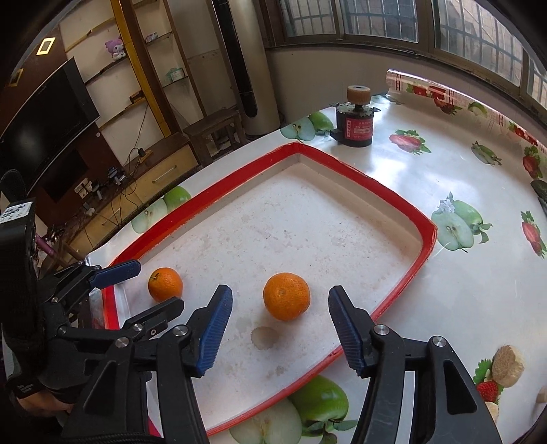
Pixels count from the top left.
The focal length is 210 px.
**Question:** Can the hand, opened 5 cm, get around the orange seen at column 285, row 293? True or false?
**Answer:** True

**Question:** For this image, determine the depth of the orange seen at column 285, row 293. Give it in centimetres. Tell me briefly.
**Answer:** 14.1 cm, roughly.

